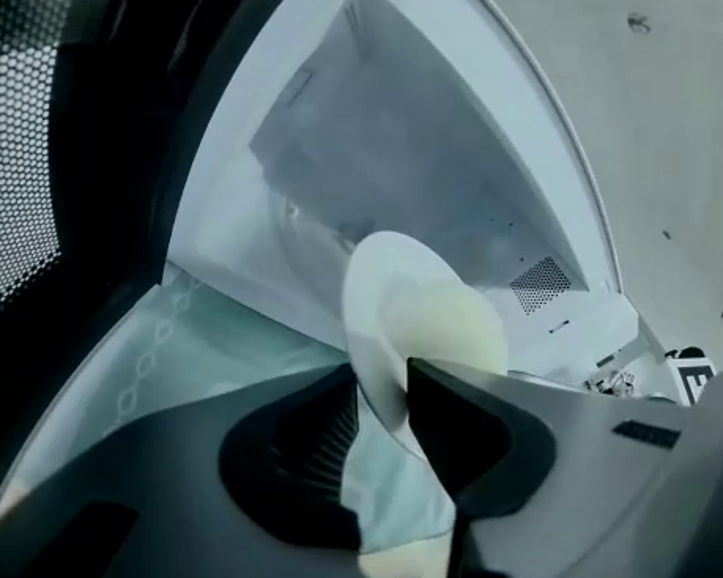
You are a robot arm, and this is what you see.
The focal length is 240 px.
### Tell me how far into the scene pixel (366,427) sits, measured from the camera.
Pixel (366,427) sits about 8.4 inches away.

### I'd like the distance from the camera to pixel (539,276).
The camera is 8.6 inches from pixel (539,276).

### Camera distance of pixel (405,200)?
Maybe 14.4 inches.

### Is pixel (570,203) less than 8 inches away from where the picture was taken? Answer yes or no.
Yes.

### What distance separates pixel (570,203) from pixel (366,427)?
Around 9.5 inches.

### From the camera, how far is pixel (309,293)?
The depth is 7.5 inches.

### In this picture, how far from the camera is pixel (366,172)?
Around 13.2 inches.

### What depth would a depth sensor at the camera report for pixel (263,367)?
Somewhere near 7.2 inches.

